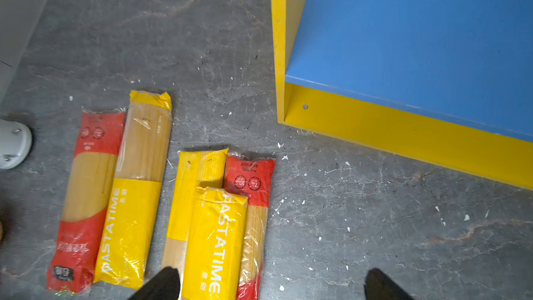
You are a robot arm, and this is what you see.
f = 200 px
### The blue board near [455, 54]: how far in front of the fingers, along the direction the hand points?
The axial distance from the jaws to the blue board near [455, 54] is 19.1 centimetres.

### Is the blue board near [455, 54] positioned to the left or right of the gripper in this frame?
Aligning the TCP with the blue board near [455, 54] requires a shift to the right.

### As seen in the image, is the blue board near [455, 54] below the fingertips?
No.

